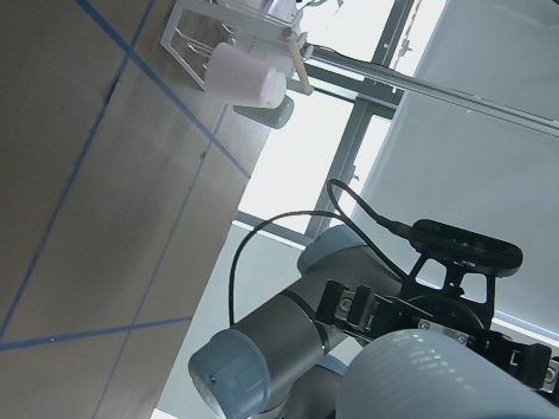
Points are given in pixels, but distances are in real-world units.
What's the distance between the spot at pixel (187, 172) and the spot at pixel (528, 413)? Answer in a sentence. The vector from the spot at pixel (187, 172) to the spot at pixel (528, 413) has a length of 0.945 meters.
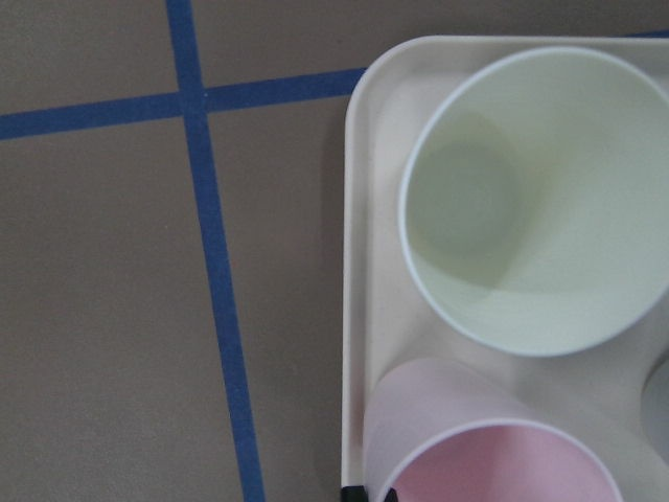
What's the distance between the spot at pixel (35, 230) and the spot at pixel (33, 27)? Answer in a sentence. The vector from the spot at pixel (35, 230) to the spot at pixel (33, 27) has a length of 0.082 meters.
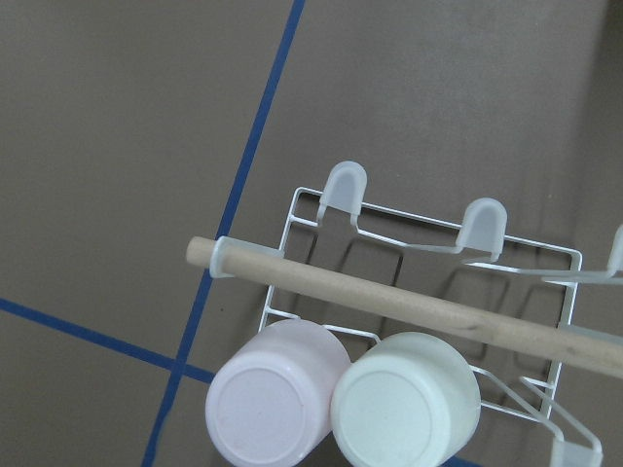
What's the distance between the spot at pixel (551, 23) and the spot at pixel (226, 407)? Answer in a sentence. The vector from the spot at pixel (551, 23) to the spot at pixel (226, 407) has a length of 0.388 meters.
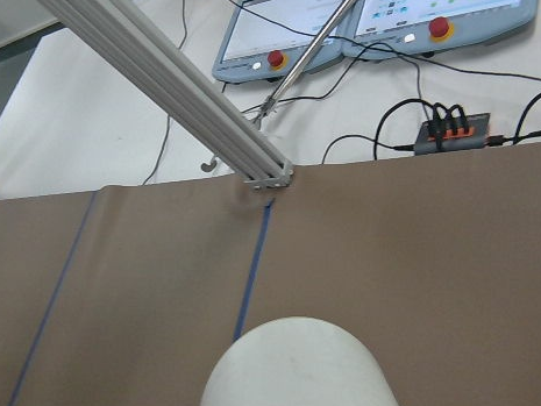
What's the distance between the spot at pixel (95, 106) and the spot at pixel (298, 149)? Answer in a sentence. The vector from the spot at pixel (95, 106) to the spot at pixel (298, 149) has a length of 0.668 meters.
